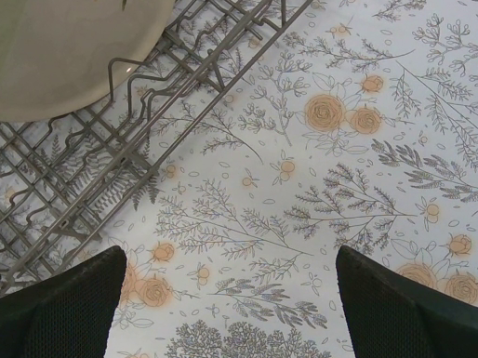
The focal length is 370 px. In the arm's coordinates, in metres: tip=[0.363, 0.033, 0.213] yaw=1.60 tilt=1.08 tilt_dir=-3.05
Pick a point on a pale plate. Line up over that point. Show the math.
Pale plate: at (26, 46)
Spot straight below the gripper: (256, 269)
Gap right in the image ≈ -0.188 m
Gap up in the image ≈ 0.185 m
Image right, in the arm's axes = (cos(yaw), sin(yaw)) = (cos(1.60), sin(1.60)) = (-0.029, 1.000)
Image up, in the arm's axes = (-sin(yaw), cos(yaw)) = (-1.000, -0.029)
Move = gap right × image right + gap up × image up = -0.188 × (-0.029, 1.000) + 0.185 × (-1.000, -0.029) = (-0.180, -0.193) m
New position = tip + move = (0.363, 0.033) + (-0.180, -0.193) = (0.183, -0.160) m
Length of the move = √((-0.180)² + (-0.193)²) = 0.264 m
Already lined up (within 0.02 m)? 0.264 ≥ 0.02, so no
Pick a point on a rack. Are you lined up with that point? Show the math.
Rack: at (29, 192)
Spot straight below the gripper: (256, 269)
Gap right in the image ≈ -0.238 m
Gap up in the image ≈ 0.080 m
Image right, in the arm's axes = (cos(yaw), sin(yaw)) = (cos(1.60), sin(1.60)) = (-0.029, 1.000)
Image up, in the arm's axes = (-sin(yaw), cos(yaw)) = (-1.000, -0.029)
Move = gap right × image right + gap up × image up = -0.238 × (-0.029, 1.000) + 0.080 × (-1.000, -0.029) = (-0.073, -0.240) m
New position = tip + move = (0.363, 0.033) + (-0.073, -0.240) = (0.290, -0.207) m
Length of the move = √((-0.073)² + (-0.240)²) = 0.251 m
Lined up (within 0.02 m)? 0.251 ≥ 0.02, so no
